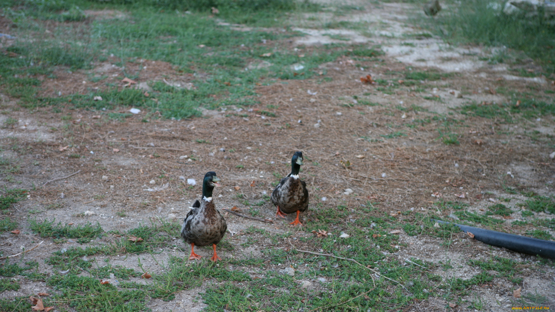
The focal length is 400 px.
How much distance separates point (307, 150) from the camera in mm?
6148

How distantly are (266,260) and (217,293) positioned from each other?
0.64 metres

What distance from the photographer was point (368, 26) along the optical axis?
1241cm

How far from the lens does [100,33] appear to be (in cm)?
963

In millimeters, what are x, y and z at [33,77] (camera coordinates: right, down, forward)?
(-4475, -1437, 7371)

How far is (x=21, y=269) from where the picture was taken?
342 cm

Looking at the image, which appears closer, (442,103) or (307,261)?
(307,261)

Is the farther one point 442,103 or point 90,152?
point 442,103

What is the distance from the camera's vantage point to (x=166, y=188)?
16.4 ft

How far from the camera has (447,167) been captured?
19.1 ft

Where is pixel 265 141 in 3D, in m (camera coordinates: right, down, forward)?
(-0.18, -0.22, 6.32)

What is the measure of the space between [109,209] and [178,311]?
183cm

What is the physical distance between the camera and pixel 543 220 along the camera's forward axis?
15.1 ft

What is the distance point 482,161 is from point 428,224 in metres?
2.07

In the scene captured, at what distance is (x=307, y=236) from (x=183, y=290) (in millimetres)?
1463

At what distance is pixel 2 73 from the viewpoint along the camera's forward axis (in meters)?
7.26

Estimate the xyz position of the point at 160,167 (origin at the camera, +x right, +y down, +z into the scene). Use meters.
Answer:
(-1.57, 0.15, 5.42)

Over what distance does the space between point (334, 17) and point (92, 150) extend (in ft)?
31.9

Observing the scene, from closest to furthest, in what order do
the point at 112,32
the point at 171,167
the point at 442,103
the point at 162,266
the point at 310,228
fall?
the point at 162,266, the point at 310,228, the point at 171,167, the point at 442,103, the point at 112,32

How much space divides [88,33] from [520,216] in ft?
31.5

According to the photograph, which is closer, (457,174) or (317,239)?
(317,239)

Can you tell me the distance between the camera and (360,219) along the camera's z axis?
15.3 feet

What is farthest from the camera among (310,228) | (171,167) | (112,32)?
(112,32)
